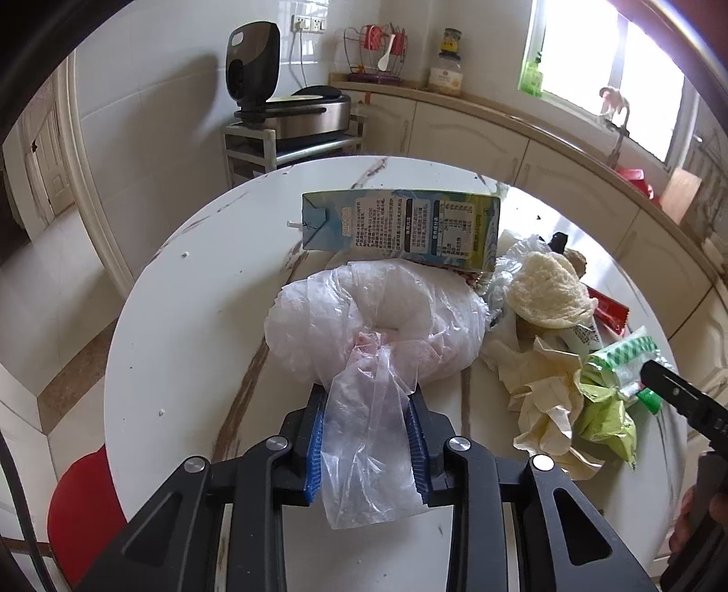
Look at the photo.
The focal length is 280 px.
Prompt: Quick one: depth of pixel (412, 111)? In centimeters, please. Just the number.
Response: 79.2

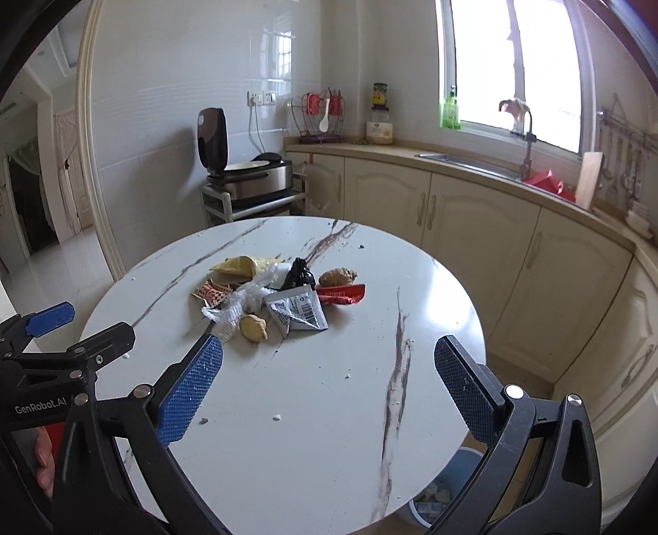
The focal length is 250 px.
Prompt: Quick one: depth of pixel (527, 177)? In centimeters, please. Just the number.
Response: 76.3

